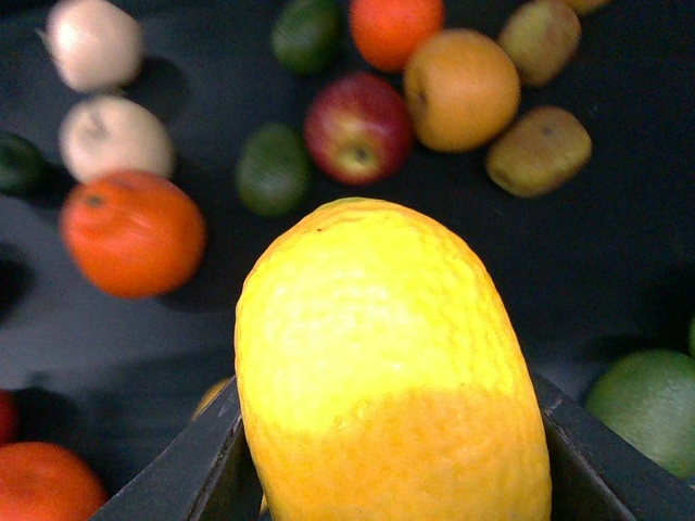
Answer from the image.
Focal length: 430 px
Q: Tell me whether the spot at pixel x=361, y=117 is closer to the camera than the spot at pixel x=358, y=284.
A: no
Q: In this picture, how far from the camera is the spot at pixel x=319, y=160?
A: The depth is 306 millimeters.
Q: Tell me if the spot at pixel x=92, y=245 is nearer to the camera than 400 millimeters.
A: yes
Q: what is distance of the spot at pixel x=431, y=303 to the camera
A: Estimated at 67 millimeters.
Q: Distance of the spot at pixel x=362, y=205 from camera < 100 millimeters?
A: yes
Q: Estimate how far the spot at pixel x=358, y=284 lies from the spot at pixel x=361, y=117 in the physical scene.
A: Best guess: 243 millimeters.
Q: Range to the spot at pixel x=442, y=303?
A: I'd estimate 68 millimeters.
